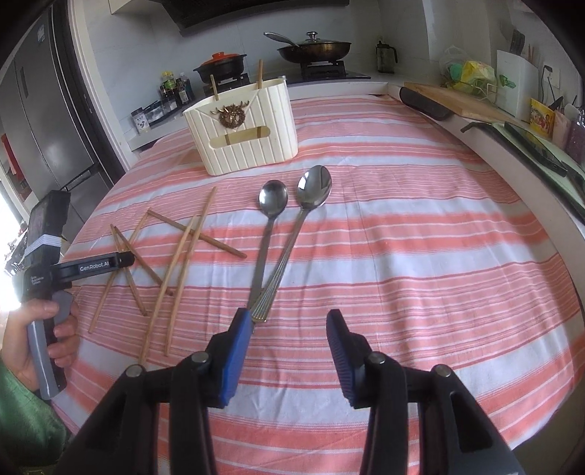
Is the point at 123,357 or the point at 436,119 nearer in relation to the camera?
the point at 123,357

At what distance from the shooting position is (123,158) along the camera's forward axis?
721 mm

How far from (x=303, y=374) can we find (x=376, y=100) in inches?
29.47

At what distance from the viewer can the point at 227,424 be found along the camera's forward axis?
4.47 inches

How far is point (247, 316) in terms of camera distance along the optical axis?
0.350 ft

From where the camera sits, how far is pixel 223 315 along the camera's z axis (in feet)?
0.594

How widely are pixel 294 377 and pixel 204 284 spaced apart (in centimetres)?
12.4

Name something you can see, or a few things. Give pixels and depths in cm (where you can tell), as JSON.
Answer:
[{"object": "red-lidded pot", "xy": [221, 66], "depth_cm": 75.3}, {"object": "frying pan", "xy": [314, 47]}, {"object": "smaller spoon", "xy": [273, 199], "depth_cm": 26.4}, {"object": "larger spoon", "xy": [314, 186], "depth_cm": 26.9}]

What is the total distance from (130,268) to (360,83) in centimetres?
81.9

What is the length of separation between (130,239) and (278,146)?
272mm

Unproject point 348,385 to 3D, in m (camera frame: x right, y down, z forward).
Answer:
(0.021, 0.052, 0.067)

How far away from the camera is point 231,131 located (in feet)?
1.024

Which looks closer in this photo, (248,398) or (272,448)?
(272,448)

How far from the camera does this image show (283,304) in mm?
182

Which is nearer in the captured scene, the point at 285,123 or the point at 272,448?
the point at 272,448

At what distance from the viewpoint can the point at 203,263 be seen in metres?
0.228

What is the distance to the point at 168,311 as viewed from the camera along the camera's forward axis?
0.625ft

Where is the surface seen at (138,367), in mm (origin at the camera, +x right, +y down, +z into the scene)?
(-58, 47, 60)
